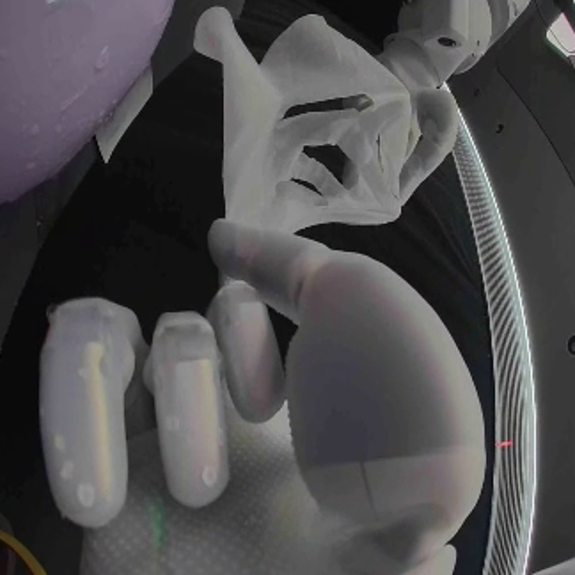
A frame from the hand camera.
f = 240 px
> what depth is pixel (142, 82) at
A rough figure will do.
Pixel (142, 82) sits about 25 cm away.
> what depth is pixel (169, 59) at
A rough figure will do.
Pixel (169, 59) sits about 29 cm away.
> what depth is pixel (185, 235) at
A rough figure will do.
Pixel (185, 235) sits about 57 cm away.
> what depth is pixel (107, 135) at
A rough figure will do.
Pixel (107, 135) sits about 23 cm away.
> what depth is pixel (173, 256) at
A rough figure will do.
Pixel (173, 256) sits about 55 cm away.
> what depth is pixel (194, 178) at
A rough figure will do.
Pixel (194, 178) sits about 62 cm away.
